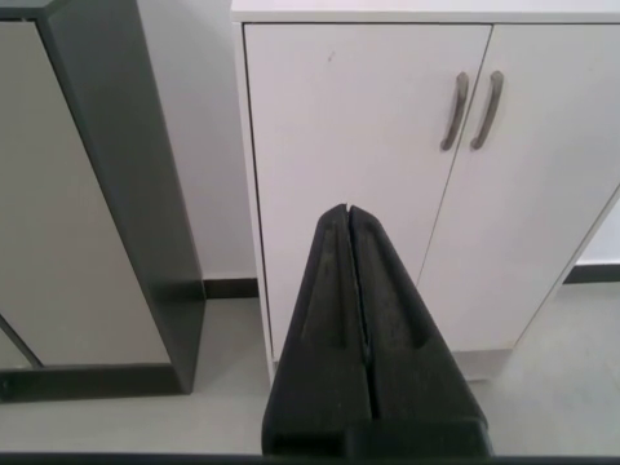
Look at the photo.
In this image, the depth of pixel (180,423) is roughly seven hundred seventy-nine millimetres.
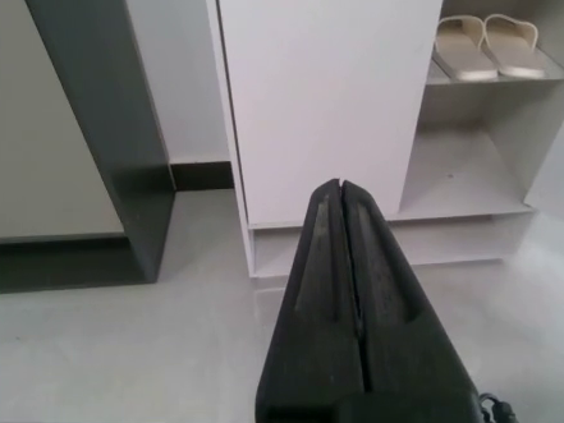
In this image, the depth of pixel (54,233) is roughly six hundred seven millimetres.
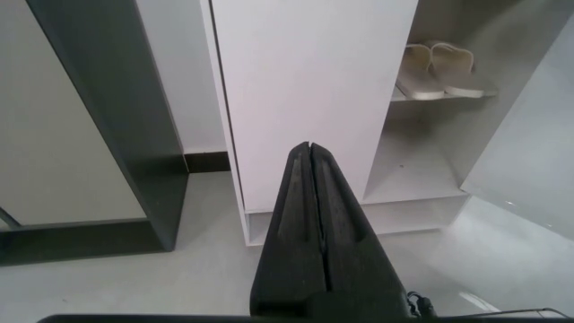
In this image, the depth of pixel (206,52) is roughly five hundred eighty-three millimetres.
